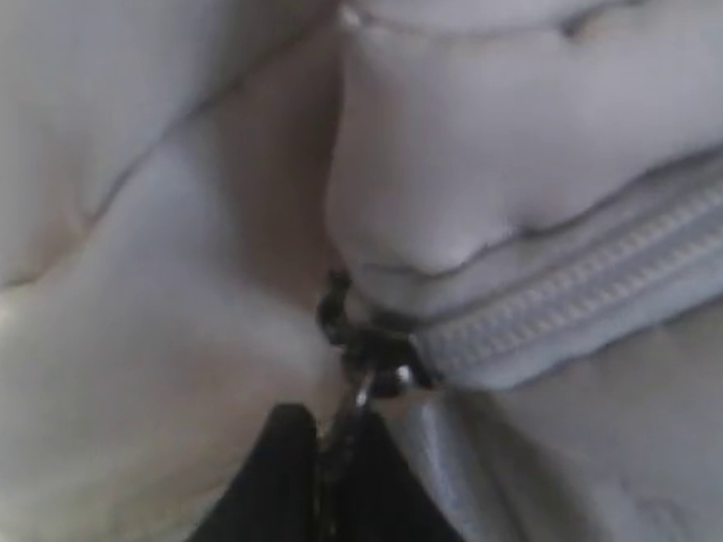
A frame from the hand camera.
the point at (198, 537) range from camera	0.081 meters
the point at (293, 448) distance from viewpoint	0.101 meters
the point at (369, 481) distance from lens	0.095 meters
